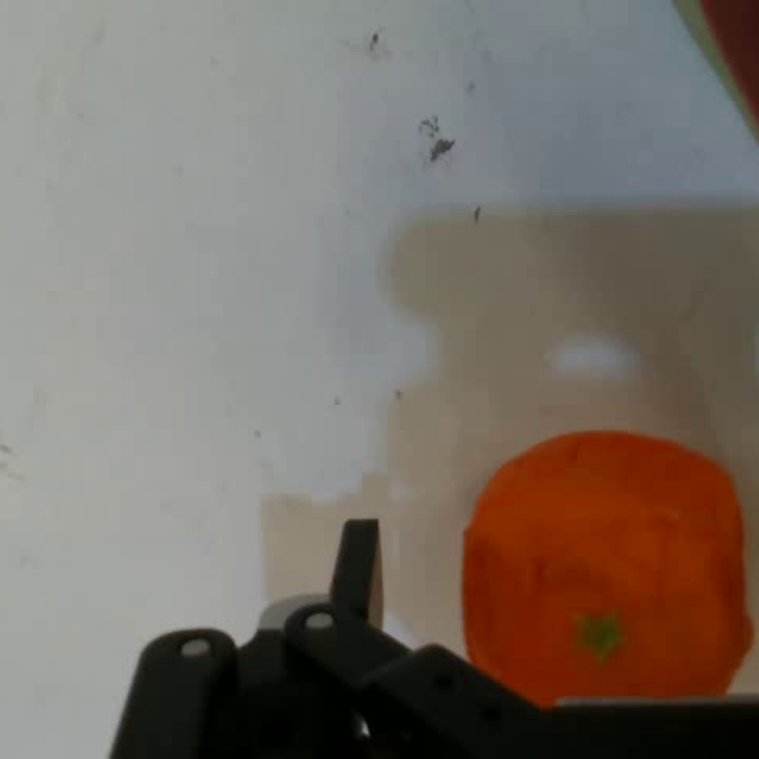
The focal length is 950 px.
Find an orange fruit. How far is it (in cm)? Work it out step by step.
Pixel: (603, 566)
Opposite edges: (464, 573), (743, 559)
Span in pixels = √((743 − 464)² + (573 − 559)²) = 279 px
True span ≈ 5.4 cm
Depth = focal length × true span / span in pixels = 950 × 5.4 / 279 = 18.4 cm
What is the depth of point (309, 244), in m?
0.24
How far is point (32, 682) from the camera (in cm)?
28.2
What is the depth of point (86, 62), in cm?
26.0
